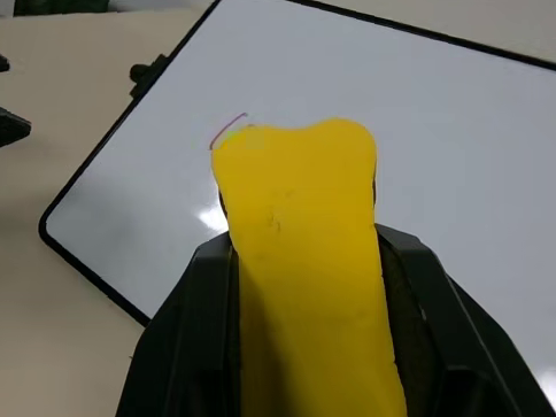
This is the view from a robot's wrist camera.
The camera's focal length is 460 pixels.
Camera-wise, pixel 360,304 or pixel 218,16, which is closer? pixel 360,304
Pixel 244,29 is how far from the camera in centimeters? roughly 26.9 centimeters
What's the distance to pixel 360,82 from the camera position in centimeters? roughly 23.2 centimeters
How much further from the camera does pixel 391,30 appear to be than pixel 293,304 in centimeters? roughly 16.3 centimeters
